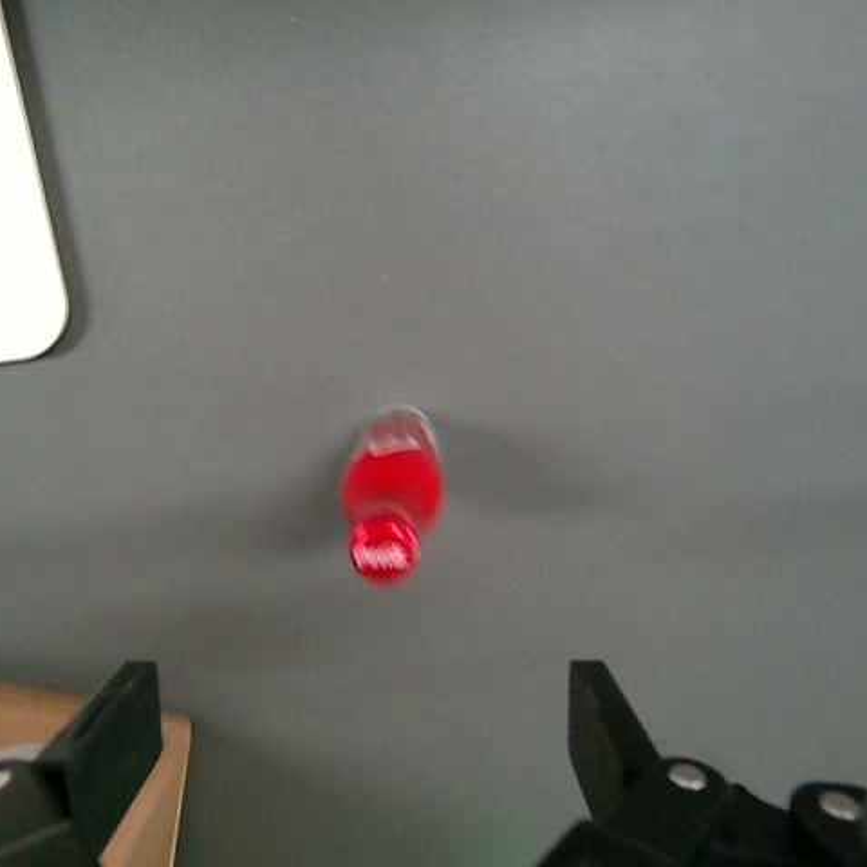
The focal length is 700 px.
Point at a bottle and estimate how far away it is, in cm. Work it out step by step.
Location: (394, 486)
Edge pixels: (342, 494), (441, 494)
Size in pixels = 441 - 342 = 99 px
True size ~ 5.1 cm
Depth = focal length * true size / size in pixels = 700 * 5.1 / 99 = 36.1 cm
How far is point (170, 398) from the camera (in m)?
0.441
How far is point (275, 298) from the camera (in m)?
0.427
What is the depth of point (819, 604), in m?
0.471
